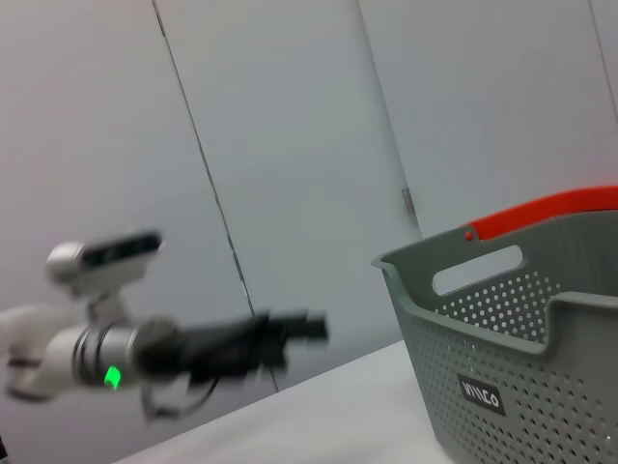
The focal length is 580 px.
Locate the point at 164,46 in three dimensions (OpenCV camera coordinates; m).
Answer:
(-0.224, -0.279, 0.878)

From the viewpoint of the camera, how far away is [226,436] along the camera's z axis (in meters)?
0.768

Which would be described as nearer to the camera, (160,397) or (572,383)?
(572,383)

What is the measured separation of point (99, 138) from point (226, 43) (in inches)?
9.31

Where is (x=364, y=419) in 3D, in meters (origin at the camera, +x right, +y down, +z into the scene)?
(0.059, 0.219, 0.698)

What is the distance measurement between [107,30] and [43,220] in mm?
292

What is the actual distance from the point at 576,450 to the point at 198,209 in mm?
662

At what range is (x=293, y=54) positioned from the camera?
36.04 inches

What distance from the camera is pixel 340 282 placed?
947 millimetres

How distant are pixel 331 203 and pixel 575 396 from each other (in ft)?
2.065

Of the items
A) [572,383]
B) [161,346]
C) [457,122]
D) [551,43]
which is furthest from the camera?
[457,122]

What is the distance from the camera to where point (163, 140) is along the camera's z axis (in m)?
0.882

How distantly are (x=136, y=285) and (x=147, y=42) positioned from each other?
36.2cm

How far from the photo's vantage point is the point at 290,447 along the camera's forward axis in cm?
68.6

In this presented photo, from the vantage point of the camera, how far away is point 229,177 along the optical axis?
904 millimetres

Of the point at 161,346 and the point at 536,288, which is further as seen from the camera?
the point at 536,288

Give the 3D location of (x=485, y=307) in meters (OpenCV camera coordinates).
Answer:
(0.183, 0.079, 0.632)

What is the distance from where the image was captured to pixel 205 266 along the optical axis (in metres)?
0.902

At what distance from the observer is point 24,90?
0.841m

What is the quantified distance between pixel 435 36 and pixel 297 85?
0.232 m

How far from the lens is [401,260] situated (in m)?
0.595

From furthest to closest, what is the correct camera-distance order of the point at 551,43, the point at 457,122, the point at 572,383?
the point at 457,122 > the point at 551,43 > the point at 572,383
